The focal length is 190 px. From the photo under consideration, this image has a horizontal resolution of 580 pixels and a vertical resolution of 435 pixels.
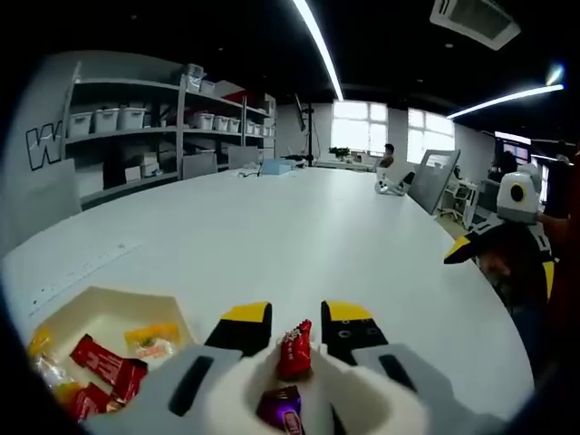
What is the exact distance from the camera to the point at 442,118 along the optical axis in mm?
3904

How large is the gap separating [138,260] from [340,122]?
5808 millimetres

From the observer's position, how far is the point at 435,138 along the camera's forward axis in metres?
4.197

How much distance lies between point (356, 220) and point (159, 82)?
318.7 centimetres

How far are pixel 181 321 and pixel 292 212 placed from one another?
36.3cm

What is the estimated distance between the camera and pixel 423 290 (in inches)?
7.08

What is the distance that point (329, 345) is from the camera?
6.6cm

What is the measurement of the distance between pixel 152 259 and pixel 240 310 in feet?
0.738

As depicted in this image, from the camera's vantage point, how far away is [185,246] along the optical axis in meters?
0.273

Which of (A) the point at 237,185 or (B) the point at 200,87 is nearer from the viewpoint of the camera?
(A) the point at 237,185

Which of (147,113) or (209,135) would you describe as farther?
(209,135)

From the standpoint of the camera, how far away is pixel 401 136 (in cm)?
457.6

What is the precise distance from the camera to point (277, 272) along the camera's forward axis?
225 millimetres

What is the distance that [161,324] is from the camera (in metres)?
0.106

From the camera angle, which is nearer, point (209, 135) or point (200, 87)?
point (200, 87)

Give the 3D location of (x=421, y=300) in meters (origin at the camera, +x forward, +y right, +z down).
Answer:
(0.165, 0.144, 0.092)

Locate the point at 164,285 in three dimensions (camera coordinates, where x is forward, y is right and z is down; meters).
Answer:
(0.179, -0.154, 0.079)
